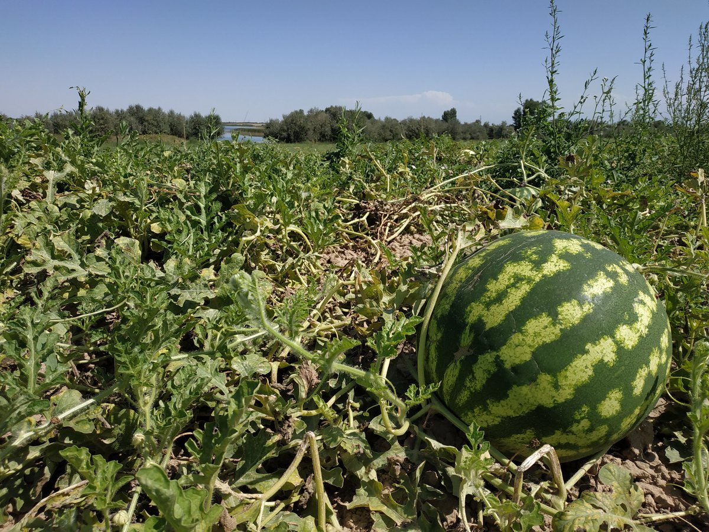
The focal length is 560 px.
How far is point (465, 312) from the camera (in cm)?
60.2
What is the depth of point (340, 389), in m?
0.680
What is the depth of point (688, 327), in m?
0.700
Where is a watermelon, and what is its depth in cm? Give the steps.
Position in the image: (548, 343)
Opposite edges: (431, 318), (667, 371)
Apparent span = sqrt((667 - 431)^2 + (371 - 318)^2) = 242 px
Physical span: about 25.0 cm
Distance from the camera = focal length * physical span / apparent span = 560 * 25.0 / 242 = 57.9 cm
